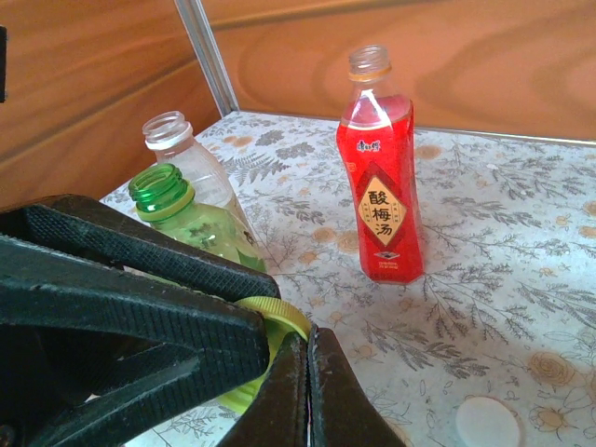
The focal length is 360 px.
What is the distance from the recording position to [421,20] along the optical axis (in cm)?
52.8

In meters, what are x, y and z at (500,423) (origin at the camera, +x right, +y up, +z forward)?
(0.135, -0.132, 0.241)

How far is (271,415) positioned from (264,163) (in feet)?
1.938

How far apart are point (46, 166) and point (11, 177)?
0.056m

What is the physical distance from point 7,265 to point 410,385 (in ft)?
0.930

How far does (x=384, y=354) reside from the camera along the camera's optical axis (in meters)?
0.311

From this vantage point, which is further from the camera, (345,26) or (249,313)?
(345,26)

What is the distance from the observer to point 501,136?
1.693ft

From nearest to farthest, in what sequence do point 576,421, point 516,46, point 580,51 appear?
point 576,421, point 580,51, point 516,46

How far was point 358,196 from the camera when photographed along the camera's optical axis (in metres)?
0.303

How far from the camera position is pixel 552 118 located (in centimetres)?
49.9

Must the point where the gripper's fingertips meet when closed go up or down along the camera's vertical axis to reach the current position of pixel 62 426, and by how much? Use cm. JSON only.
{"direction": "down", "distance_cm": 1.8}

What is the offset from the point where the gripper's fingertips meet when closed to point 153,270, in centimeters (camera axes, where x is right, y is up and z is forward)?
(-4.3, 2.0, 0.6)

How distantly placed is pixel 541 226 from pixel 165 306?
1.335ft

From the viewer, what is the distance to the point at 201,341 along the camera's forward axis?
8.0 cm

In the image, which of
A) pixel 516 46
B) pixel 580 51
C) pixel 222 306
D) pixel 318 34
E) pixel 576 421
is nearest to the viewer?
pixel 222 306

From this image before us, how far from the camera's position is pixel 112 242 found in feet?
0.335

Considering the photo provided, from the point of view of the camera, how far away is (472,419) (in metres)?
0.247

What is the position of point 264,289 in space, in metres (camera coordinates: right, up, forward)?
(-0.010, -0.017, 0.099)

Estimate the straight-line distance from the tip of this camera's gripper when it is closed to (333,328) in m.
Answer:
0.258

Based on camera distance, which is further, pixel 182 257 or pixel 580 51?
pixel 580 51

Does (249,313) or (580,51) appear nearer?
(249,313)

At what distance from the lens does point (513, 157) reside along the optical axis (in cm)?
47.0

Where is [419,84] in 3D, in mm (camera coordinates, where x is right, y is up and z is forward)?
(196, 233, 589)

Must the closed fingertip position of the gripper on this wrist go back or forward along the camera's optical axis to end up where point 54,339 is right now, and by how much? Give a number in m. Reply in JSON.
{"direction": "forward", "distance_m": 0.020}

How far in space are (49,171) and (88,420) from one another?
2.389 feet

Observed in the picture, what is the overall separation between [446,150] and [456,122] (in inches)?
3.95
